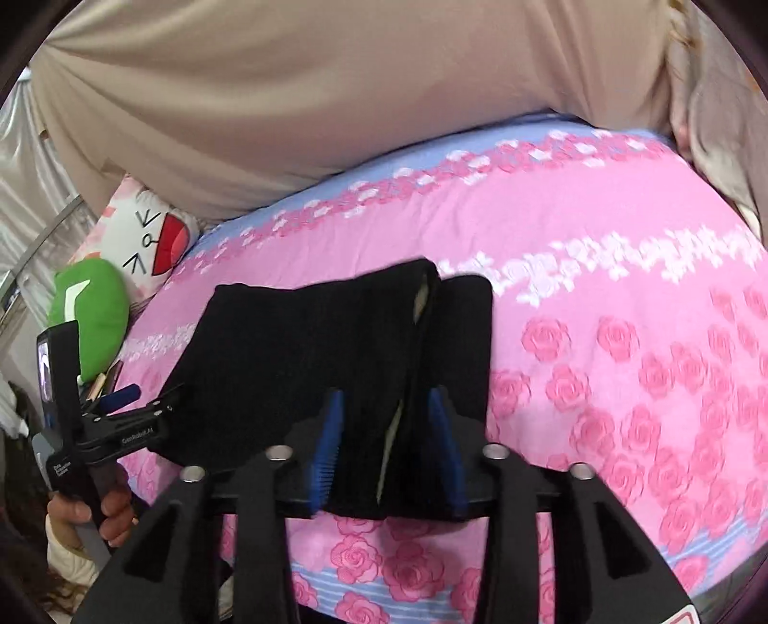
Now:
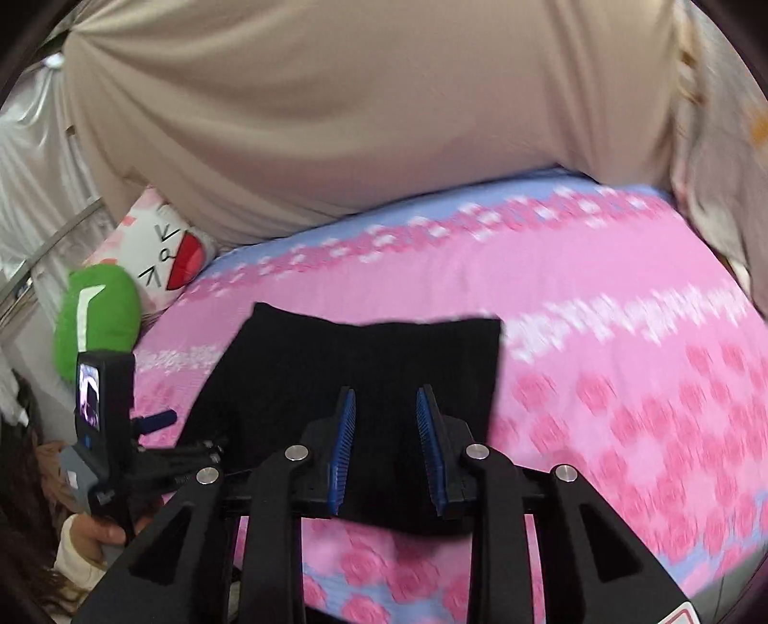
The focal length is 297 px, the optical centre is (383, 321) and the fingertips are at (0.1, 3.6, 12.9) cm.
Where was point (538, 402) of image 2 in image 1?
[552, 351]
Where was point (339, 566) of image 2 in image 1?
[328, 560]
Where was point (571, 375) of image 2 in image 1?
[586, 319]
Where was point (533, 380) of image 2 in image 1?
[543, 325]
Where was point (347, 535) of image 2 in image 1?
[335, 524]
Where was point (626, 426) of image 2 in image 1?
[656, 379]
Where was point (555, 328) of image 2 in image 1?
[563, 267]
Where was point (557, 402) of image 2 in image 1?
[573, 351]
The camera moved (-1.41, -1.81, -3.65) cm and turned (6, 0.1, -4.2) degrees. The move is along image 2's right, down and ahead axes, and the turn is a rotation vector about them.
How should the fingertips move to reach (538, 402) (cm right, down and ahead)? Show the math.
Same point in image 1: (552, 351)
Lens distortion: too large to triangulate
Depth by eye ≈ 21.0 cm
Right of the camera ≈ 12.6 cm
Down from the camera ≈ 6.6 cm
Offset = (right, down, depth) − fingertips = (12.6, 6.6, 21.0) − (0.1, 3.6, 12.9) = (12.5, 3.0, 8.1) cm
Between the fingers? no
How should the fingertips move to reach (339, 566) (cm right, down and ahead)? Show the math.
Same point in image 1: (328, 560)
Lens distortion: too large to triangulate
Depth by eye ≈ 16.0 cm
Right of the camera ≈ -3.3 cm
Down from the camera ≈ 18.0 cm
Offset = (right, down, depth) − fingertips = (-3.3, 18.0, 16.0) − (0.1, 3.6, 12.9) = (-3.4, 14.4, 3.1) cm
Between the fingers? no
